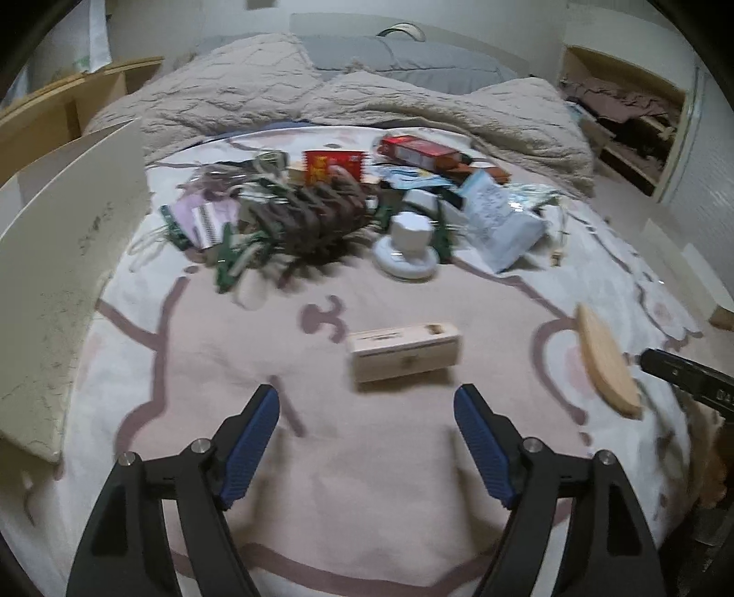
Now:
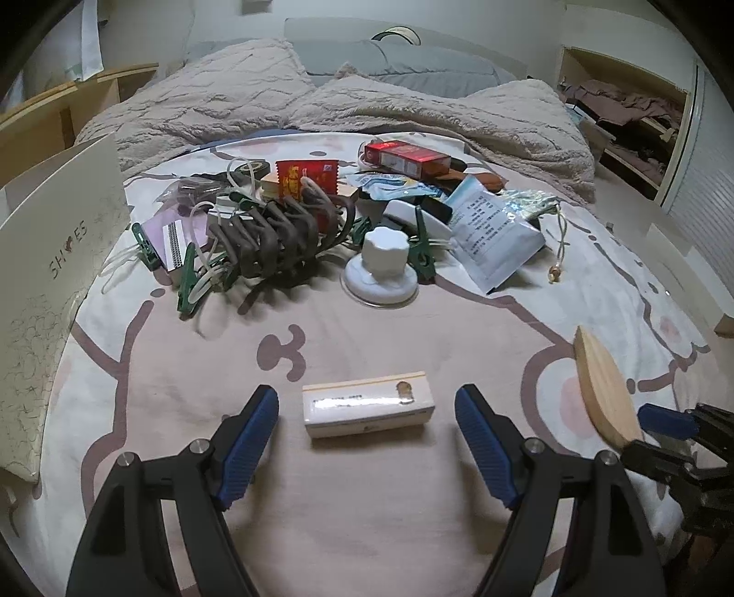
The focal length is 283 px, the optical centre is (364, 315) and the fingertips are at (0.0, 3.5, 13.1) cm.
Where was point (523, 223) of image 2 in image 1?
[528, 212]
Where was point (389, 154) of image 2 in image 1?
[403, 148]
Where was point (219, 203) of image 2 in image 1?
[247, 188]
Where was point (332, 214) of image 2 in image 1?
[363, 199]
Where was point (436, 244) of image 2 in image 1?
[452, 229]
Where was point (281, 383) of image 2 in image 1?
[325, 345]
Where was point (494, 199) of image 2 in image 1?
[503, 191]
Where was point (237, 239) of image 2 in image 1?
[279, 219]
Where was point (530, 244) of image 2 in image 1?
[534, 231]
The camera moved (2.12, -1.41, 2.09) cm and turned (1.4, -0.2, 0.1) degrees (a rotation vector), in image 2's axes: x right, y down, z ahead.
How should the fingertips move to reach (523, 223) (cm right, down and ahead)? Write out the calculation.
Same point in image 1: (528, 212)
Lens distortion: too large to triangulate
Depth by eye ≈ 18.8 cm
Right of the camera ≈ 12.5 cm
Down from the camera ≈ -7.2 cm
Offset = (right, down, depth) − fingertips = (12.5, -7.2, 18.8) − (0.0, 3.5, 13.1) = (12.5, -10.7, 5.7) cm
Would closing now pinch that exact spot? no
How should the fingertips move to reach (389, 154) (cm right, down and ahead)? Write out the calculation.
Same point in image 1: (403, 148)
Lens distortion: too large to triangulate
Depth by eye ≈ 27.6 cm
Right of the camera ≈ 2.8 cm
Down from the camera ≈ -17.7 cm
Offset = (right, down, depth) − fingertips = (2.8, -17.7, 27.6) − (0.0, 3.5, 13.1) = (2.8, -21.2, 14.5) cm
Would closing now pinch that exact spot? no
